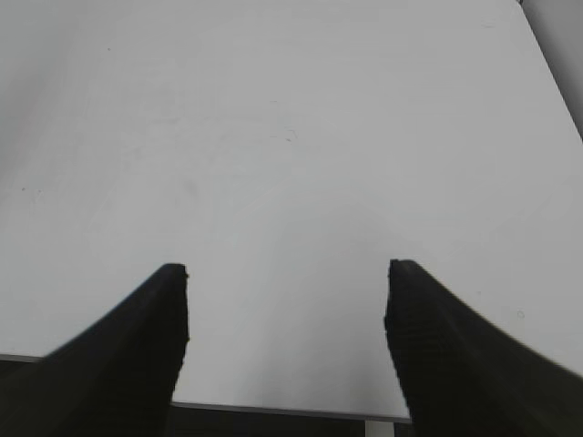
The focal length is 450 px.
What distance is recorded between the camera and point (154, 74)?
0.503 m

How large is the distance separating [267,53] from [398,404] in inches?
15.57

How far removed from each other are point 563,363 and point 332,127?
0.927ft

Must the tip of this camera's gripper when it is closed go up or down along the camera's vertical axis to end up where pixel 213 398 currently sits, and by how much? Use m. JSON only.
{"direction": "down", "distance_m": 0.107}

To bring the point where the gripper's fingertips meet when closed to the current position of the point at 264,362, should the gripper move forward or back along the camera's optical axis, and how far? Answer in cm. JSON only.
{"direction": "forward", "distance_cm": 19.6}

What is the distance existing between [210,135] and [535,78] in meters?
0.362

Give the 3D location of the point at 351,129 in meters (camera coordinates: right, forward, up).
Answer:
(0.059, 0.458, 0.074)

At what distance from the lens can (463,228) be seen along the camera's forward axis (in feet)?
1.272

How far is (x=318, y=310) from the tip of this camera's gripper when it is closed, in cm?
22.7

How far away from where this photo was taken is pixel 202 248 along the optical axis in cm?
37.1

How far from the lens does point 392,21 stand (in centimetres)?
55.8

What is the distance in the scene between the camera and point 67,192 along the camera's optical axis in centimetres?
41.2

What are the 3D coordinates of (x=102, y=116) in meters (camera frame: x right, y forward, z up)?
(-0.199, 0.469, 0.089)

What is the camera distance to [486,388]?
0.067m

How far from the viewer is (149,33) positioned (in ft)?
1.780

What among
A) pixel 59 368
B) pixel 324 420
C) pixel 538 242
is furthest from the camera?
pixel 538 242

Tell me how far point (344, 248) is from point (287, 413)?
13.5 cm

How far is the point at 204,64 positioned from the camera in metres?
0.513

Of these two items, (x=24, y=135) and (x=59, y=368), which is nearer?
(x=59, y=368)

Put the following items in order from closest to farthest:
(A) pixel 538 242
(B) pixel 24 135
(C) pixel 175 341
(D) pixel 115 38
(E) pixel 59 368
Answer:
(E) pixel 59 368
(C) pixel 175 341
(A) pixel 538 242
(B) pixel 24 135
(D) pixel 115 38

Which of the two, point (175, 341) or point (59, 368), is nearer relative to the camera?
point (59, 368)

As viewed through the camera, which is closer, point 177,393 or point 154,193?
point 177,393

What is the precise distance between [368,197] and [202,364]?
20.0 centimetres

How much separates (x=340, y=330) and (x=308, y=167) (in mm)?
160

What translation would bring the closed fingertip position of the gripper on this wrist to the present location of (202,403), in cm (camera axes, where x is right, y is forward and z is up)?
(-5.9, 17.9, -10.9)

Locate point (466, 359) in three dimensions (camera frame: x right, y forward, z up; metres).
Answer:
(0.029, 0.075, -0.026)

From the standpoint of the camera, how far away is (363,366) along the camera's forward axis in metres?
0.316
